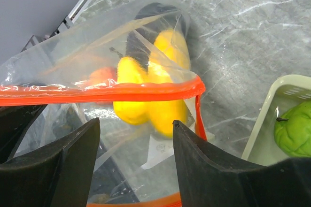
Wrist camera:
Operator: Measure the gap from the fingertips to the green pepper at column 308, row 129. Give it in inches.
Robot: Approximately 7.0 inches.
